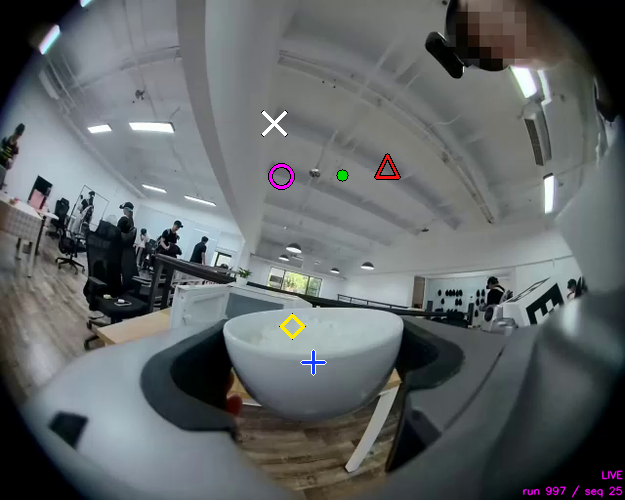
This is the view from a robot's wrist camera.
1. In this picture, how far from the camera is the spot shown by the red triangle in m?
2.69 m
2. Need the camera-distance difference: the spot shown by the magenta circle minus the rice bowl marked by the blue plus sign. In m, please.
3.41 m
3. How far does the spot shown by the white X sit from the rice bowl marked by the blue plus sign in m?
3.16 m
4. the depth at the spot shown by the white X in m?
2.10 m
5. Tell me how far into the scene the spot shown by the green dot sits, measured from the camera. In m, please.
3.25 m
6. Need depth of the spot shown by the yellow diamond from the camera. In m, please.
0.09 m
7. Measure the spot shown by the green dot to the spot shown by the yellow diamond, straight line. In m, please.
3.72 m
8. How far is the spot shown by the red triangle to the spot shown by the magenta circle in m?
2.48 m
